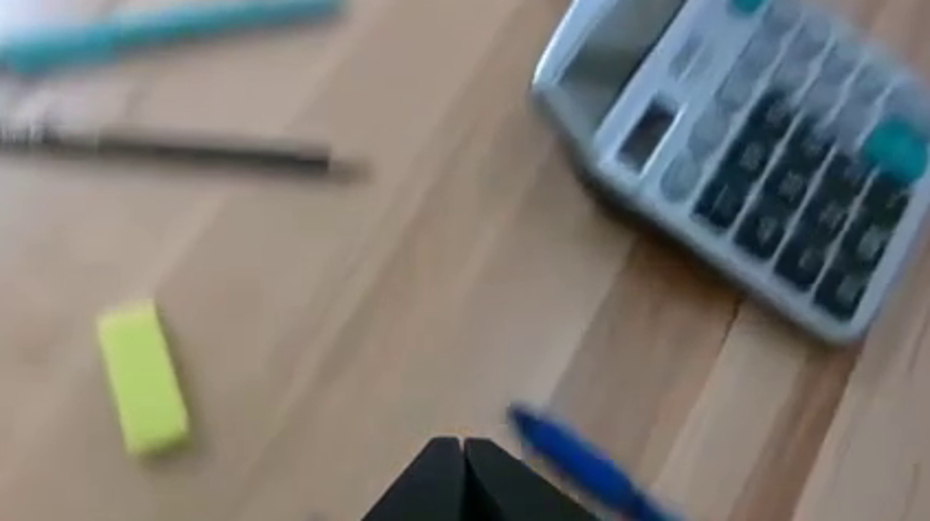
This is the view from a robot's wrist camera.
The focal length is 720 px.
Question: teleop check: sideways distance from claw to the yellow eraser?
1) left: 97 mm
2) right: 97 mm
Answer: 1)

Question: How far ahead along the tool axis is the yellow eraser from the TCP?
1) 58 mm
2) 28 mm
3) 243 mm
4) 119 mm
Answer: 4)

